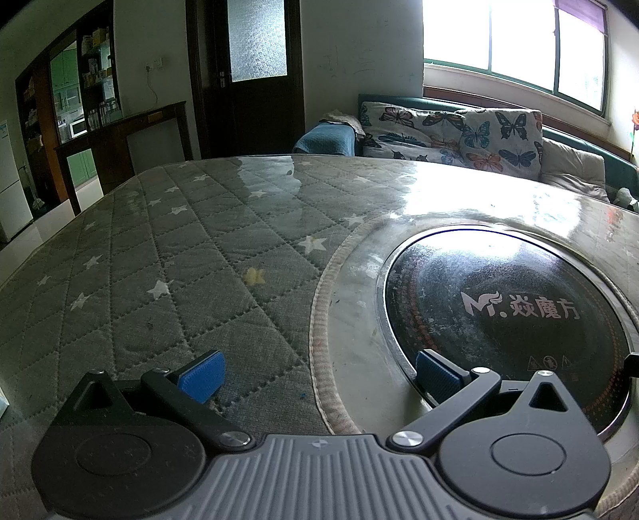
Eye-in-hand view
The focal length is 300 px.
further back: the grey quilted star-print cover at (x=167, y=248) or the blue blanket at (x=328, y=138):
blue blanket
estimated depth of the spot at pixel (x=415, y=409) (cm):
13.9
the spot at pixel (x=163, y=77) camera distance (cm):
167.7
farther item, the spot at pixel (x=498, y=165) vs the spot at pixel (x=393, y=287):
spot at pixel (x=498, y=165)
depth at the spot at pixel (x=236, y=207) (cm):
33.2
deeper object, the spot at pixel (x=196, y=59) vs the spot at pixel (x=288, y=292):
spot at pixel (x=196, y=59)
